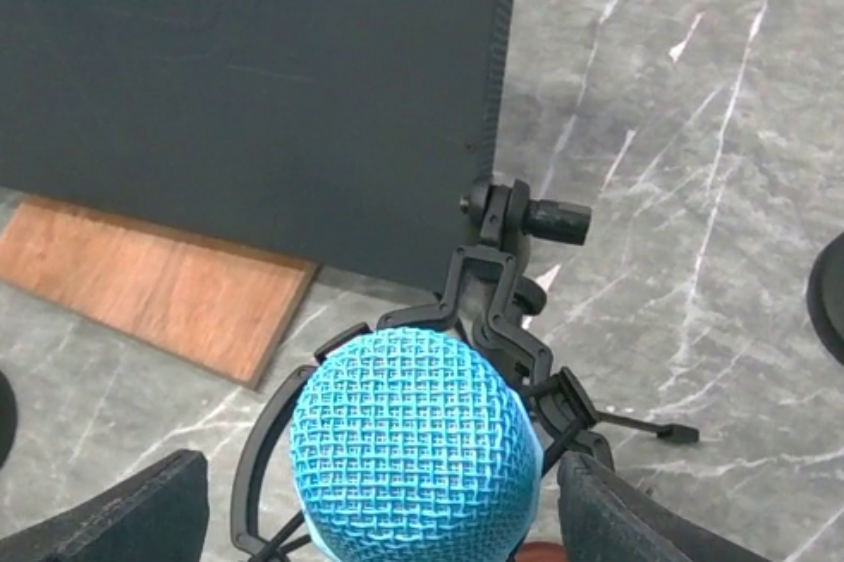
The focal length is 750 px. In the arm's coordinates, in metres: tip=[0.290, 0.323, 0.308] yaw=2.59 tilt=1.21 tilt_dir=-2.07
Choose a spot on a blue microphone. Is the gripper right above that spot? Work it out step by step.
Blue microphone: at (413, 464)
Where the gripper would land: (378, 466)
Gap right in the picture ≈ 0.010 m
Gap up in the picture ≈ -0.005 m
Picture right, in the arm's axes = (cos(yaw), sin(yaw)) = (cos(2.59), sin(2.59)) = (-0.852, 0.524)
Picture up, in the arm's axes = (-sin(yaw), cos(yaw)) = (-0.524, -0.852)
Move = gap right · picture right + gap up · picture up = 0.010 · (-0.852, 0.524) + (-0.005) · (-0.524, -0.852) = (-0.006, 0.010) m
New position = tip + move = (0.290, 0.323) + (-0.006, 0.010) = (0.284, 0.333) m
Distance to move = √((-0.006)² + 0.010²) = 0.012 m
Lined up (within 0.02 m)? 0.012 < 0.02, so yes
